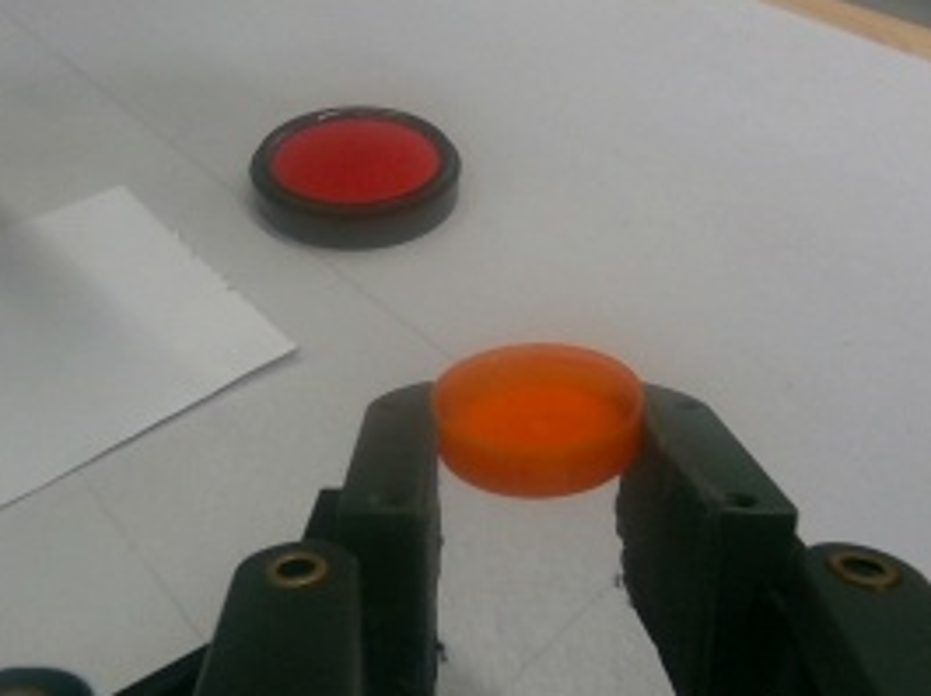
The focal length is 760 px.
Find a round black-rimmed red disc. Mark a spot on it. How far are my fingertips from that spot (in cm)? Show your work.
Where the fingertips would meet: at (524, 449), depth: about 11.2 cm
Round black-rimmed red disc: at (355, 169), depth: about 24.7 cm
Ahead = object depth - fingertip depth = 24.7 - 11.2 = 13.5 cm
Right of the fingertips: about -4.4 cm
Down from the fingertips: about -8.3 cm
Straight-line distance = sqrt(ahead^2 + right^2 + down^2) = sqrt(13.5^2 + (-4.4)^2 + (-8.3)^2) = 16.4 cm
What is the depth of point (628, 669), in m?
0.15
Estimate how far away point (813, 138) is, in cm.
29.4
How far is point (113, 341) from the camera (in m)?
0.21
